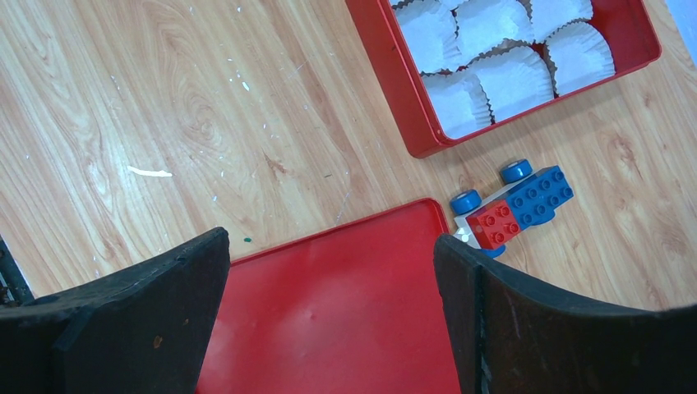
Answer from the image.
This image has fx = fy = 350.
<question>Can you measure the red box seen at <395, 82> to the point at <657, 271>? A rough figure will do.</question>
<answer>0.36 metres</answer>
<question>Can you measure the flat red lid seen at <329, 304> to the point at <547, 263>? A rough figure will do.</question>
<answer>0.23 metres</answer>
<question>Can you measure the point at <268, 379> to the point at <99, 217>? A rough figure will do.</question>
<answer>0.19 metres</answer>
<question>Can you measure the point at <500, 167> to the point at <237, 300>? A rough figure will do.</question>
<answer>0.28 metres</answer>
